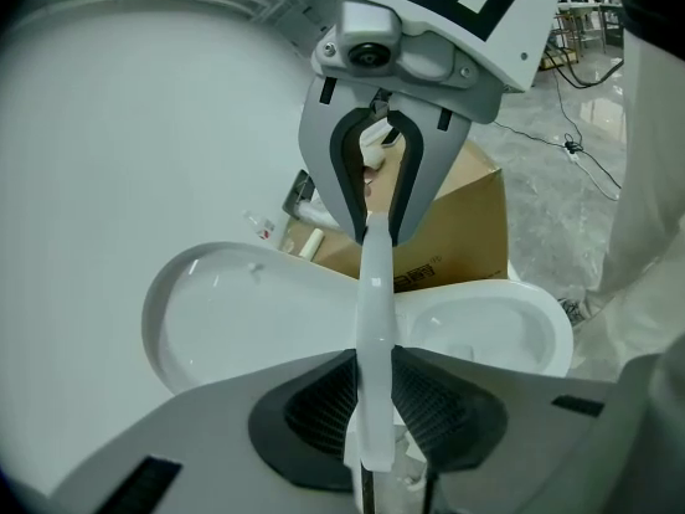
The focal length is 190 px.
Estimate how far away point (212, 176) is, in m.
0.556
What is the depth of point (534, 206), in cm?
78.7
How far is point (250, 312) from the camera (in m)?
0.337
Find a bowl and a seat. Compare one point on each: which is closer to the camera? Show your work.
Bowl: pixel (493, 328), depth ≈ 50.4 cm
Seat: pixel (375, 302), depth ≈ 12.0 cm
Comparison: 12.0 < 50.4
Answer: seat
